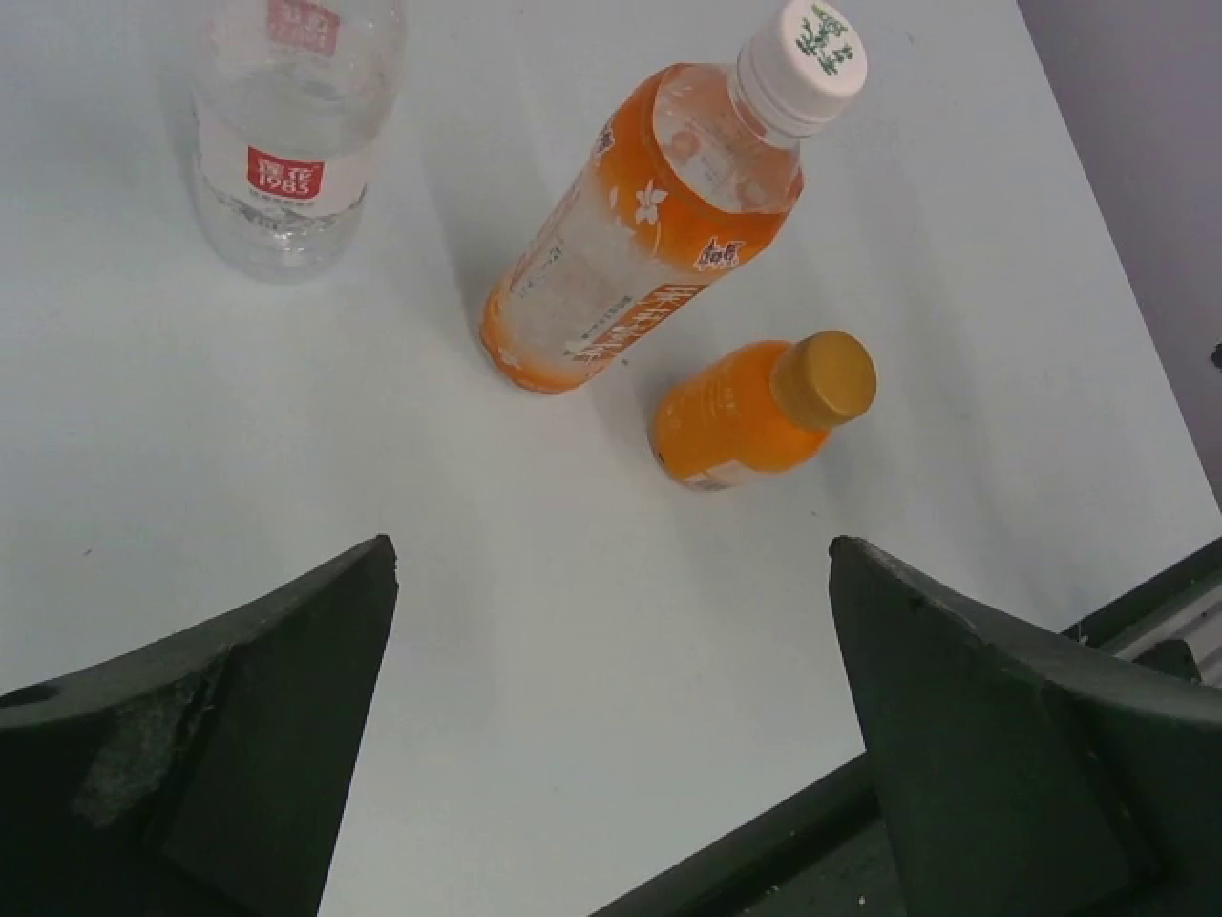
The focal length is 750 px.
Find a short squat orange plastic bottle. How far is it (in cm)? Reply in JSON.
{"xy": [749, 419], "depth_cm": 33.4}
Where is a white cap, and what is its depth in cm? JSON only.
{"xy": [804, 62], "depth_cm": 18.8}
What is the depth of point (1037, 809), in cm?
7.7
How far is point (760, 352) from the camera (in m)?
0.34
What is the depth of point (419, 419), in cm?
35.1
